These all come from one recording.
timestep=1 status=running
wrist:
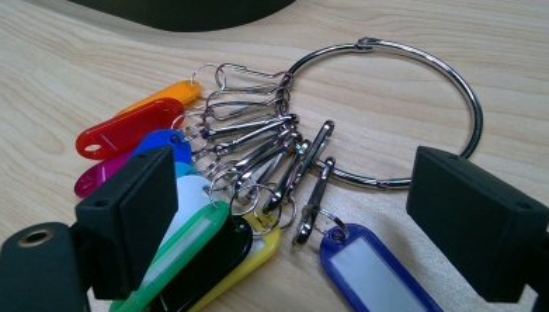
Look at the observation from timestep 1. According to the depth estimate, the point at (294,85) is 15.5 centimetres from the camera.
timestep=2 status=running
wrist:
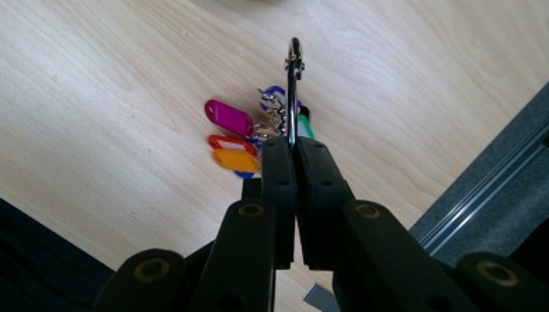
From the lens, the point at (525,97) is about 29.4 centimetres away.
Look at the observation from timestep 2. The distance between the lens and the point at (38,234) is 25.0 centimetres.
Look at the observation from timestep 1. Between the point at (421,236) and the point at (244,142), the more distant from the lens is the point at (244,142).
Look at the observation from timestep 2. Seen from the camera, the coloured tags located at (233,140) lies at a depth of 25.1 centimetres.
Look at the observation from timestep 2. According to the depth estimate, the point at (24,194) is 24.0 centimetres from the camera.
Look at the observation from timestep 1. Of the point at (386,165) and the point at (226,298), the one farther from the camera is the point at (386,165).
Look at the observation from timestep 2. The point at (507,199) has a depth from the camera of 110.4 centimetres.
